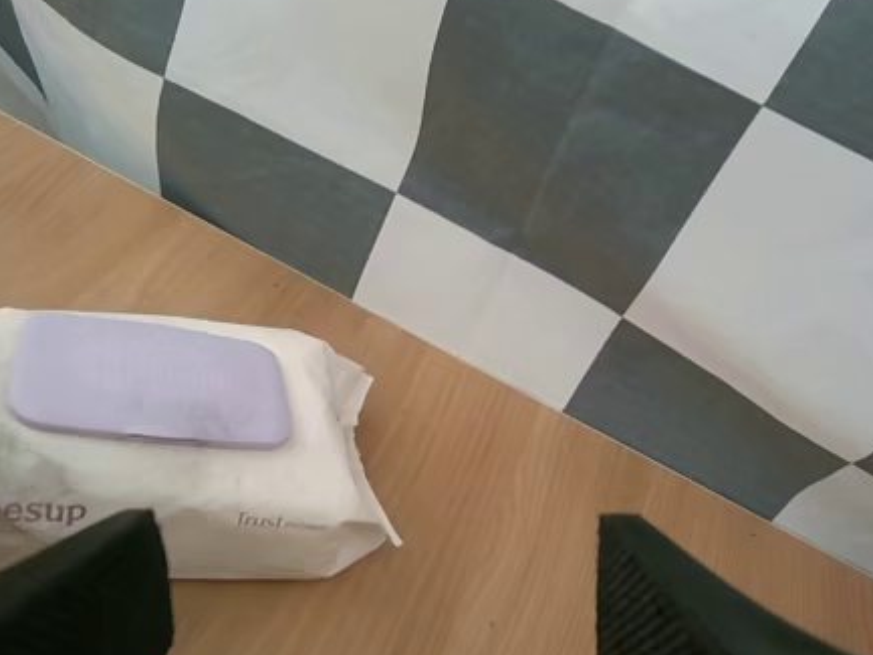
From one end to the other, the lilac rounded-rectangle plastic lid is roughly 4 inches.
